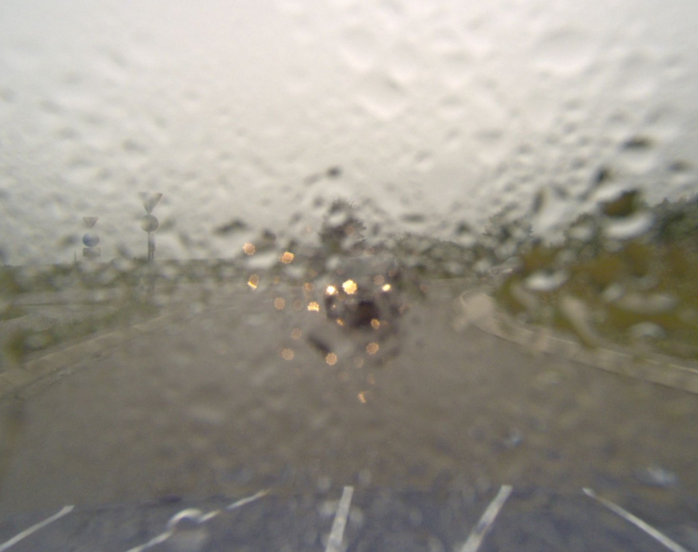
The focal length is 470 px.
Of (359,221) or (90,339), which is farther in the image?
(359,221)

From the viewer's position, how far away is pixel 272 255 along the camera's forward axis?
29.8 m

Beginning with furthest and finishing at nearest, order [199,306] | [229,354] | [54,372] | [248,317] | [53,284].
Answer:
[53,284]
[199,306]
[248,317]
[229,354]
[54,372]

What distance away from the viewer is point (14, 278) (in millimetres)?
31668

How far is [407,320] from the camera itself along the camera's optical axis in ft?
35.8

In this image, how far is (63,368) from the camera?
709 cm

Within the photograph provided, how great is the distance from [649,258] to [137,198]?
16554 mm

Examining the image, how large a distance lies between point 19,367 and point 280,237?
77.9ft

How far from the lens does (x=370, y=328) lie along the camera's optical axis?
1052cm

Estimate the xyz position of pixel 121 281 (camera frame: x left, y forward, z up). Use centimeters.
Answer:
(1641, 3397, -35)

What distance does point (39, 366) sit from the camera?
7028 mm

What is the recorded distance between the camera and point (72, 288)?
3110 cm

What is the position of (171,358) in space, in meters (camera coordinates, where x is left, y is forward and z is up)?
(2.92, 7.80, -1.34)

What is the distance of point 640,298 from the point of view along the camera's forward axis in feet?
28.1

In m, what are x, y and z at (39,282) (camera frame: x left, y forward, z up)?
(19.92, 30.23, -0.35)

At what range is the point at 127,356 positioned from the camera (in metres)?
8.11

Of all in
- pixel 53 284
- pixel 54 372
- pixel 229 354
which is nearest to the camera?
pixel 54 372

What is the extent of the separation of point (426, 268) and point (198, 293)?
17.2 metres

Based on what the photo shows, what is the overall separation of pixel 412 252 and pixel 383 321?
2249cm

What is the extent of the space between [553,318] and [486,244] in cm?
2954

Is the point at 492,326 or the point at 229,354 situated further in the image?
the point at 492,326

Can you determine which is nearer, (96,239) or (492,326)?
(492,326)

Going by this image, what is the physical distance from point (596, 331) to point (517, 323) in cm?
153
